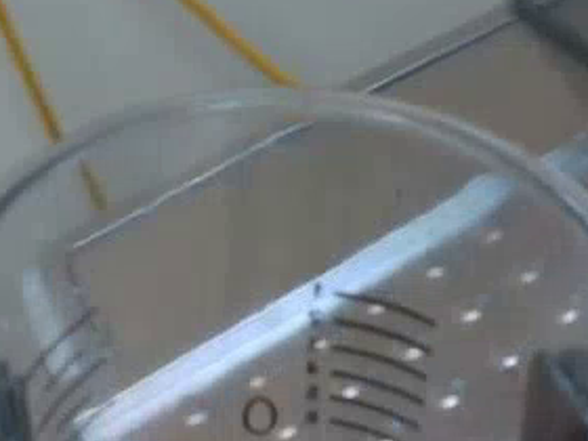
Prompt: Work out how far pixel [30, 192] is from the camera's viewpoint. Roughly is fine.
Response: ~4 inches

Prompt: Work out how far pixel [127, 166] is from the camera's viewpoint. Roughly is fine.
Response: ~4 inches

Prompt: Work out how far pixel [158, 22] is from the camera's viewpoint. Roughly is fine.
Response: ~39 inches

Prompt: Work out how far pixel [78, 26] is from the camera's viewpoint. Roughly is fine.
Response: ~38 inches

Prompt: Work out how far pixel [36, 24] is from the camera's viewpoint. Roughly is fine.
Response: ~38 inches

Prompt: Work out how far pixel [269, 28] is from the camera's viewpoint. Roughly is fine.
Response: ~41 inches

